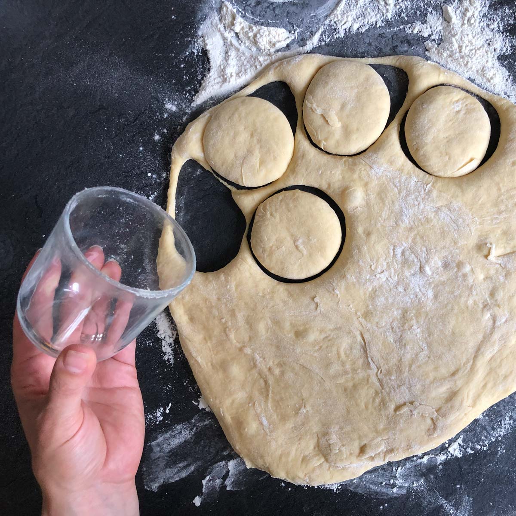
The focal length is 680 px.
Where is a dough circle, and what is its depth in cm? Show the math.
Pixel: (248, 141)
Endpoints: (214, 112), (283, 172)
Apparent span = sqrt((283 - 214)^2 + (172 - 112)^2) = 91 px
True span ≈ 6.2 cm
Depth = focal length * true span / apparent span = 680 * 6.2 / 91 = 46.3 cm
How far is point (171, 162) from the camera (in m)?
0.478
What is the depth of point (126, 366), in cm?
45.4
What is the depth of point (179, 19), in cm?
48.4
